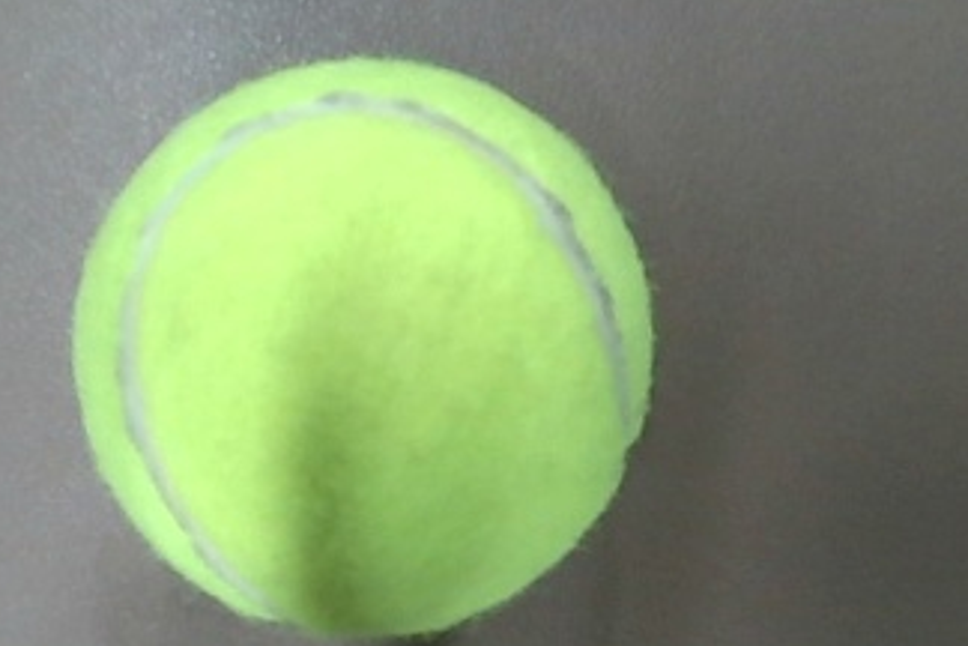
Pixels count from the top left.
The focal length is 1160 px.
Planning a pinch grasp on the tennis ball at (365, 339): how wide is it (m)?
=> roughly 0.063 m
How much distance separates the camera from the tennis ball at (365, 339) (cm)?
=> roughly 11.4 cm
